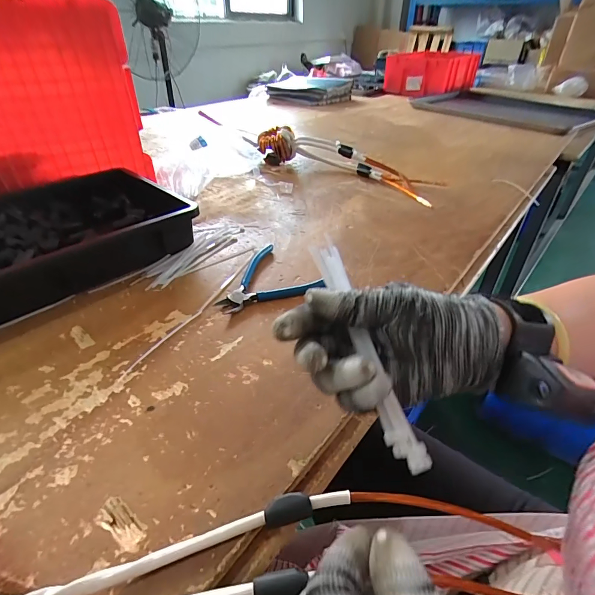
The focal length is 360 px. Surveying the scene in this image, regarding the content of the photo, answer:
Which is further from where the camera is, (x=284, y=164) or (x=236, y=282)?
(x=284, y=164)

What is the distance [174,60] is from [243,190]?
1.898 meters

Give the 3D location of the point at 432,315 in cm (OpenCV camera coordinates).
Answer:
(8.3, 1.1, 21.9)

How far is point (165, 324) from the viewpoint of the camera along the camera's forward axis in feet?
1.300

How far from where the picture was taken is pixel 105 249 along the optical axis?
0.427 m

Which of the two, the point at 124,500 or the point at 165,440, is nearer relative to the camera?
the point at 124,500

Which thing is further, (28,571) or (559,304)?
(559,304)

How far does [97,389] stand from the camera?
0.326m

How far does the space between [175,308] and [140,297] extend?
0.053 meters

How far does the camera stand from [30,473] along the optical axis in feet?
0.871

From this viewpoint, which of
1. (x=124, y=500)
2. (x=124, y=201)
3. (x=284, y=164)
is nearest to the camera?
(x=124, y=500)

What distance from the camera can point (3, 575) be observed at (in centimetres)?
21.7

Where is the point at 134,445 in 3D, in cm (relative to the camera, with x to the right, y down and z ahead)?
(-13.0, 11.8, 28.4)

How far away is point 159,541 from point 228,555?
0.152 ft

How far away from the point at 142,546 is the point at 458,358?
0.234 metres

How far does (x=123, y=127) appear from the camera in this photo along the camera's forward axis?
0.582m

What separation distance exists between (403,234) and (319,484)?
0.400 metres

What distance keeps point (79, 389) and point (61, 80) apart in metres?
0.464

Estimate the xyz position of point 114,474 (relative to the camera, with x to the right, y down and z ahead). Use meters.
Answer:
(-0.136, 0.132, 0.265)

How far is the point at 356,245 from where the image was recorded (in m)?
0.534

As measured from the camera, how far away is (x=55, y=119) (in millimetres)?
538

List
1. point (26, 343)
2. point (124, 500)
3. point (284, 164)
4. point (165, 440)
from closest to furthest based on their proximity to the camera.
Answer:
point (124, 500)
point (165, 440)
point (26, 343)
point (284, 164)

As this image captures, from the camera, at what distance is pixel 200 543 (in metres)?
0.226
